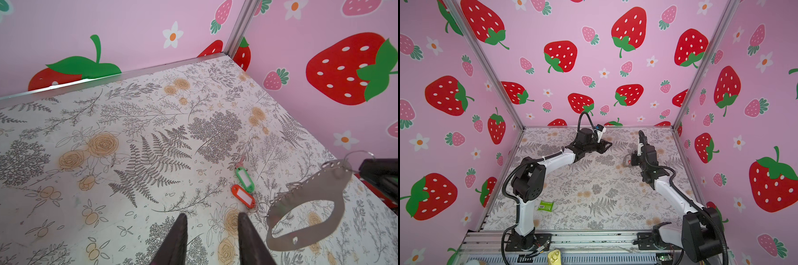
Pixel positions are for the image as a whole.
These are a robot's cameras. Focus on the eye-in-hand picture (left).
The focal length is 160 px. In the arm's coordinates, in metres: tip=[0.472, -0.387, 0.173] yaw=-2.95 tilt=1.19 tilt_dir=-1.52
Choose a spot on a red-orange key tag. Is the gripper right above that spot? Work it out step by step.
Red-orange key tag: at (243, 198)
Spot straight below the gripper: (171, 251)
Offset right in the image ≈ 0.116 m
Offset up in the image ≈ 0.073 m
Image right, in the arm's axes = (cos(yaw), sin(yaw)) = (cos(-2.95), sin(-2.95)) = (-0.982, -0.190)
Image up, in the arm's axes = (-sin(yaw), cos(yaw)) = (0.190, -0.982)
Move = offset right × image right + offset up × image up = 0.116 × (-0.982, -0.190) + 0.073 × (0.190, -0.982) = (-0.100, -0.094) m
New position = tip + move = (0.472, -0.387) + (-0.100, -0.094) = (0.372, -0.481) m
Length of the move = √((-0.100)² + (-0.094)²) = 0.137 m
Lined up (within 0.02 m)? 0.137 ≥ 0.02, so no
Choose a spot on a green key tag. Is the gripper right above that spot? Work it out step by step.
Green key tag: at (244, 179)
Spot straight below the gripper: (171, 251)
Offset right in the image ≈ 0.122 m
Offset up in the image ≈ 0.107 m
Image right, in the arm's axes = (cos(yaw), sin(yaw)) = (cos(-2.95), sin(-2.95)) = (-0.982, -0.190)
Image up, in the arm's axes = (-sin(yaw), cos(yaw)) = (0.190, -0.982)
Move = offset right × image right + offset up × image up = 0.122 × (-0.982, -0.190) + 0.107 × (0.190, -0.982) = (-0.099, -0.128) m
New position = tip + move = (0.472, -0.387) + (-0.099, -0.128) = (0.373, -0.515) m
Length of the move = √((-0.099)² + (-0.128)²) = 0.162 m
Lined up (within 0.02 m)? 0.162 ≥ 0.02, so no
